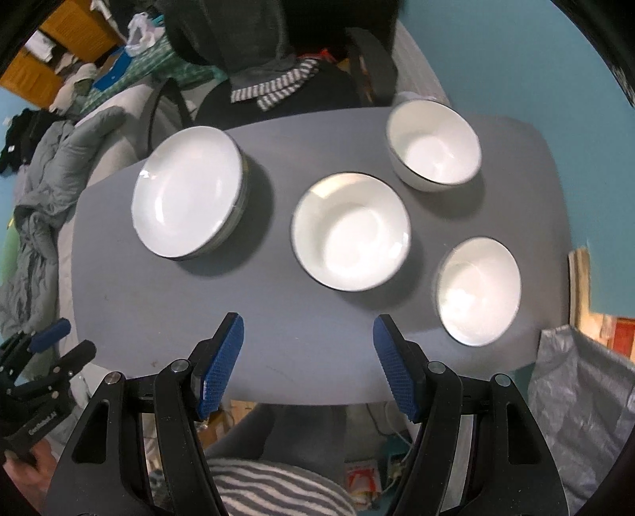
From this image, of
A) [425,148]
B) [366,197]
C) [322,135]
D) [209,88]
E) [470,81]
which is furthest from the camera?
[209,88]

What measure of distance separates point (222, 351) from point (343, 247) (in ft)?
0.62

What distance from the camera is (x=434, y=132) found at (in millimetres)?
233

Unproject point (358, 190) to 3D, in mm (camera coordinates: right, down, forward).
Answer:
(46, -66, 220)

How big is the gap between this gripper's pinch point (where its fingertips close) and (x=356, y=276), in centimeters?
13.0

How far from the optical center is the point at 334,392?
256mm

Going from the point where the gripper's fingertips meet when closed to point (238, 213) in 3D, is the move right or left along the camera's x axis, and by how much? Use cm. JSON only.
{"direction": "left", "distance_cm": 7.8}

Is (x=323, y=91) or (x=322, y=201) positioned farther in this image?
(x=323, y=91)

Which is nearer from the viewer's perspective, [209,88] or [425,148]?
[425,148]

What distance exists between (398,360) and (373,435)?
1.07 metres

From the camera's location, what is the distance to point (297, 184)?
282mm

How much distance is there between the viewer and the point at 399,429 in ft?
2.62

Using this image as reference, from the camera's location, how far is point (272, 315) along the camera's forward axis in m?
0.27

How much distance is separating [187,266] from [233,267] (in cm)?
6.9

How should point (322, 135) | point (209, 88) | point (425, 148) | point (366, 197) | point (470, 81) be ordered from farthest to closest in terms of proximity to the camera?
1. point (209, 88)
2. point (470, 81)
3. point (322, 135)
4. point (425, 148)
5. point (366, 197)

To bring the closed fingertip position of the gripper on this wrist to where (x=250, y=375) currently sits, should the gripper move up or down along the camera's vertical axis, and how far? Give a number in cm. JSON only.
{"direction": "down", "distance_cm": 10.5}

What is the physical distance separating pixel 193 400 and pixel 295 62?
70.1cm

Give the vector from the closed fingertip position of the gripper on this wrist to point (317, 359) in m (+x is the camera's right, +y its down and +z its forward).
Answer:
(0.008, 0.077, 0.133)

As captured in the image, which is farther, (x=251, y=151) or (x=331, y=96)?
(x=331, y=96)

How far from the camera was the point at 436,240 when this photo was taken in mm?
256

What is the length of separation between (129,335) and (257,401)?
23.3cm

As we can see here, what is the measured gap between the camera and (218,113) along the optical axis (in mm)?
542

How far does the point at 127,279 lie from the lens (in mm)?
306

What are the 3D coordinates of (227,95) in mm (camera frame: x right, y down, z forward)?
(-231, -462, 541)

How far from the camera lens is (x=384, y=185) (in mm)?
196

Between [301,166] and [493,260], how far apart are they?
0.24 meters

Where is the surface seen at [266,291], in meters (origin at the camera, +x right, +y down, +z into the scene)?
(-0.049, 0.036, 0.276)
